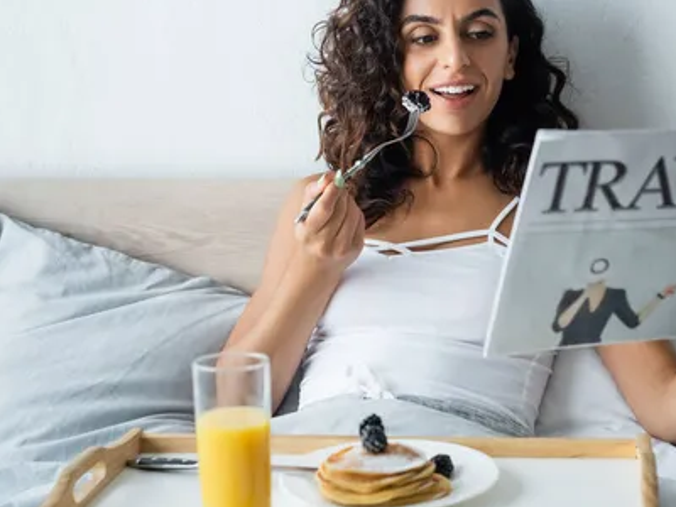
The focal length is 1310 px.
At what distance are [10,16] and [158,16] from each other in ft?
0.76

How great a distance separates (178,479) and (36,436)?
519 millimetres

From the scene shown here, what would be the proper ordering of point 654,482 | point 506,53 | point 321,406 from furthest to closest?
point 506,53
point 321,406
point 654,482

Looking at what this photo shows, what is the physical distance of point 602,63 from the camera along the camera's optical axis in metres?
1.89

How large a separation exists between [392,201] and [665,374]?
17.0 inches

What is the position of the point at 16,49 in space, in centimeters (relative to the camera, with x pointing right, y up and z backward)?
(-49, 31, -202)

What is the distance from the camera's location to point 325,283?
1659 mm

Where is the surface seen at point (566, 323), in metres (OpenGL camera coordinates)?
(0.19, -0.06, -1.10)

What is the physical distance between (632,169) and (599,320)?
0.14 metres

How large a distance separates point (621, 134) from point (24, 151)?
1.25 meters

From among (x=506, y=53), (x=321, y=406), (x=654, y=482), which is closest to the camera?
(x=654, y=482)

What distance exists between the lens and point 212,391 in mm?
1021

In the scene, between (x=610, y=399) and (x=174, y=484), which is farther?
(x=610, y=399)

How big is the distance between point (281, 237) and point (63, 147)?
45cm

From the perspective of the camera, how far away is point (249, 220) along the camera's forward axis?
1.94m

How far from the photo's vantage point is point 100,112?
2015 mm

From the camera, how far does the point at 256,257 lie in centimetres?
194

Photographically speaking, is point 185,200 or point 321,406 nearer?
point 321,406

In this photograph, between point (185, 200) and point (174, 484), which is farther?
point (185, 200)

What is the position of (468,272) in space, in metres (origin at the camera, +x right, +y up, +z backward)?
(0.17, -0.02, -1.67)

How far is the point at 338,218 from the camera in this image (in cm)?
157

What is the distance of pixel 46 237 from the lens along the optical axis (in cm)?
192

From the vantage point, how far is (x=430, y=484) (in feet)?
3.49
